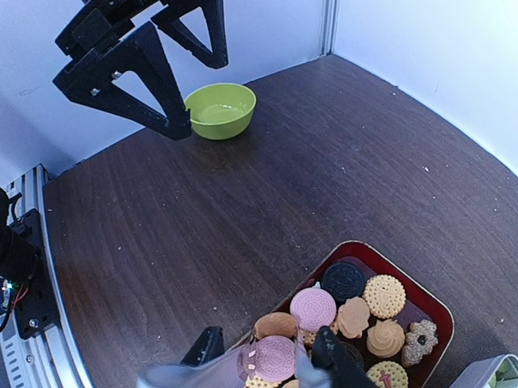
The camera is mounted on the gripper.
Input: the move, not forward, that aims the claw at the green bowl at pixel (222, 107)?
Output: Left by 7.1 cm / up by 4.0 cm
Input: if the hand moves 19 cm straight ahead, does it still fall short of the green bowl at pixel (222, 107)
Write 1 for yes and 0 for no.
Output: 1
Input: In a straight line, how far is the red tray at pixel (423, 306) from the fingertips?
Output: 24.1 cm
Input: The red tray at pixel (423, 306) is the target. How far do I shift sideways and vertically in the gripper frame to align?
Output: Right by 17.2 cm / down by 12.5 cm
